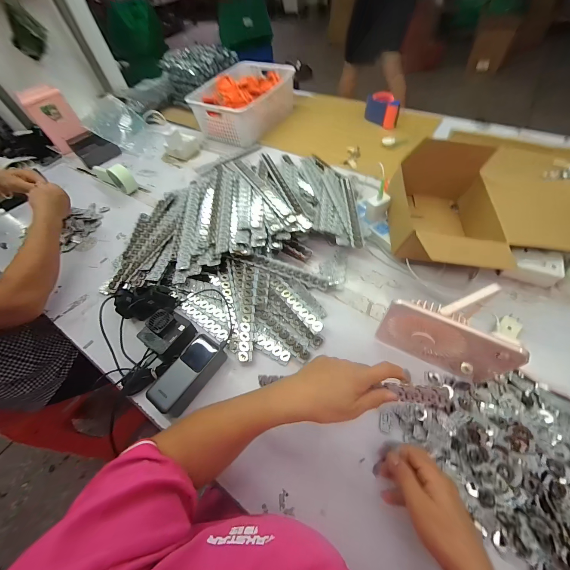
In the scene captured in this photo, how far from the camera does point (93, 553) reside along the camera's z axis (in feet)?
0.552

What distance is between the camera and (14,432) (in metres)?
0.721

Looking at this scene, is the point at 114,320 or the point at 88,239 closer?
the point at 114,320

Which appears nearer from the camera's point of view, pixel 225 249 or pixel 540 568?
pixel 540 568

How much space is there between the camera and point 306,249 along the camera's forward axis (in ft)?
1.918

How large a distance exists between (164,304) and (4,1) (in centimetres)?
115.7

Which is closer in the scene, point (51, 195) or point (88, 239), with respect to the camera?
point (51, 195)

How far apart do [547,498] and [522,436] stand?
0.067 metres

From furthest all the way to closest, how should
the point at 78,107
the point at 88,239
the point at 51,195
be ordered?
the point at 78,107
the point at 88,239
the point at 51,195

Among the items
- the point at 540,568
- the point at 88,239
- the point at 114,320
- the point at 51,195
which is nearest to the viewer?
the point at 540,568

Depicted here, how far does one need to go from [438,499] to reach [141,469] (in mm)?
328

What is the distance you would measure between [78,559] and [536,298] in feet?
2.367

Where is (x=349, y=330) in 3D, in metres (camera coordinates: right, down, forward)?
(0.126, 0.089, 0.497)

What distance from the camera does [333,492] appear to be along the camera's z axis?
358mm

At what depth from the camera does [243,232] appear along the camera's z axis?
1.804 ft

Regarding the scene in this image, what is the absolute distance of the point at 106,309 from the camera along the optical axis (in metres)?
0.464

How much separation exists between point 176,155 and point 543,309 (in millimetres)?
1108

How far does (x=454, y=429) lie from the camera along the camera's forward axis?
37.9 cm

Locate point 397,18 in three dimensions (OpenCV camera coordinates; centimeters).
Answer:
(81.1, -191.3, 182.8)

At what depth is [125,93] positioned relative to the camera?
3.272ft

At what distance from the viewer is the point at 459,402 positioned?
39.7 cm

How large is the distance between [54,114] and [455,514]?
1462 millimetres

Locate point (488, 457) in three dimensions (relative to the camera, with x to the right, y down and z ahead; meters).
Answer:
(0.283, 0.239, 0.354)
